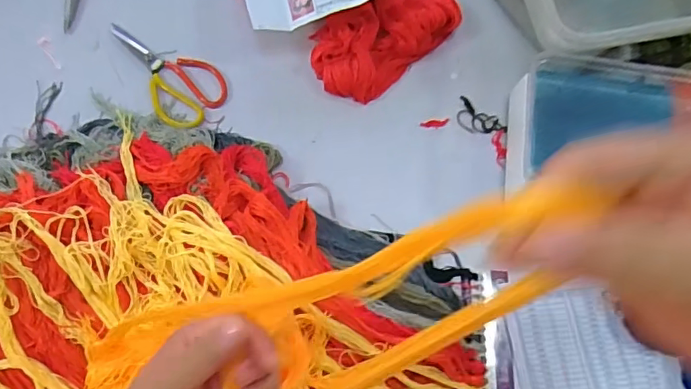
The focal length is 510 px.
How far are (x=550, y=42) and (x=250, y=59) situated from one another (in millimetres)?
406

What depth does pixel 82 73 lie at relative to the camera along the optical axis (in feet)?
2.397

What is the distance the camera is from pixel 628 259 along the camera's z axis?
16.6 centimetres

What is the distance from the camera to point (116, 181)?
62.6 cm

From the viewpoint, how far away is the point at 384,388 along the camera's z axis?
0.656m

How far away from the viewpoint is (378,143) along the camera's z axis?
780mm

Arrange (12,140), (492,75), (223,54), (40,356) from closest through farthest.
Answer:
1. (40,356)
2. (12,140)
3. (223,54)
4. (492,75)

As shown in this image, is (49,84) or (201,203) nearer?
(201,203)

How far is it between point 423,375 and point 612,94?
446 mm

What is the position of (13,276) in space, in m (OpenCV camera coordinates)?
(-0.399, 0.096, 0.550)

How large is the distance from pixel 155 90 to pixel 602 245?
69.6 centimetres

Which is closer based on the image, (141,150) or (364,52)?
(141,150)

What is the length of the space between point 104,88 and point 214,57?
17.1 cm

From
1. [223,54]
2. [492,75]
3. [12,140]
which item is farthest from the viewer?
[492,75]

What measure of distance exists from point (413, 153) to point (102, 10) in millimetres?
520

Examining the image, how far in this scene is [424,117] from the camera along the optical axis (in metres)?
0.809

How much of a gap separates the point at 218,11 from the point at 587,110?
0.538m

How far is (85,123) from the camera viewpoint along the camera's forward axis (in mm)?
703

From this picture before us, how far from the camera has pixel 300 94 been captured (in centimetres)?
78.2

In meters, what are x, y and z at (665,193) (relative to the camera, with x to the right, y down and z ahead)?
(0.098, 0.001, 0.186)

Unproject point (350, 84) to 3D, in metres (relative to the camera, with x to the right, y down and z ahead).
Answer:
(0.000, -0.155, 0.776)

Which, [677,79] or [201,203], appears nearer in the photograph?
[201,203]

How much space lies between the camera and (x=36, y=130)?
682mm
